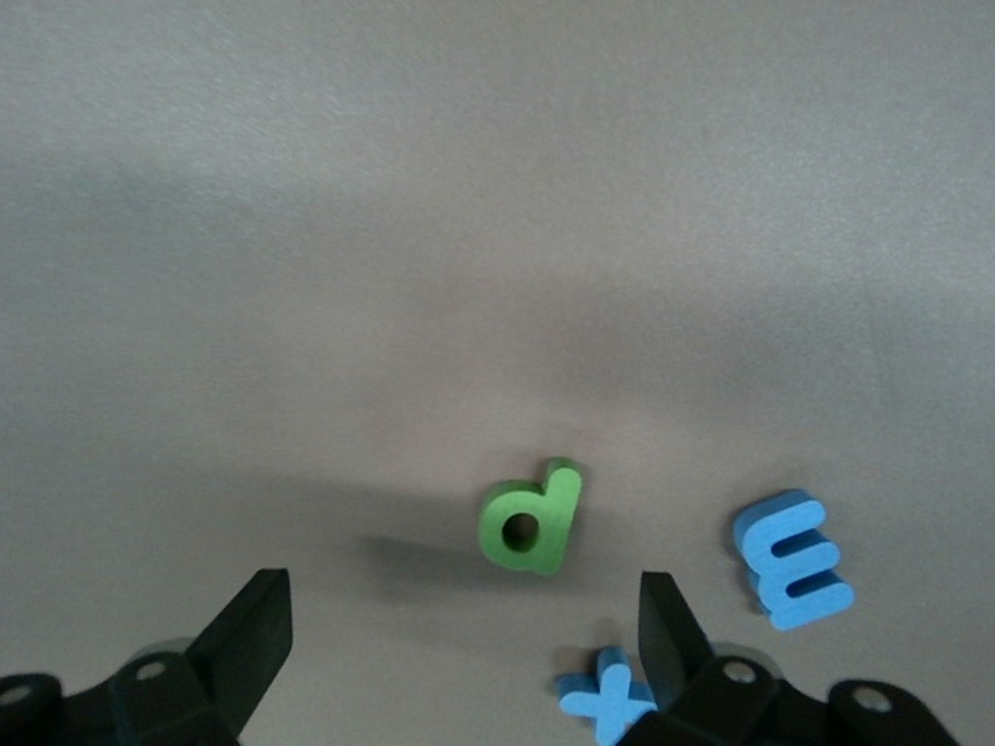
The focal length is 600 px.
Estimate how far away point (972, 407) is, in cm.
15.8
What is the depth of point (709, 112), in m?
0.142
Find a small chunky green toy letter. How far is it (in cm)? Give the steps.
Pixel: (526, 519)
Endpoints: (487, 501), (571, 522)
Size in the image = √((571 − 487)² + (522 − 501)²) = 87 px
Real size ≈ 2.3 cm
Distance = focal length × real size / size in the image = 600 × 2.3 / 87 = 15.9 cm
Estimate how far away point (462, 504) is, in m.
0.168
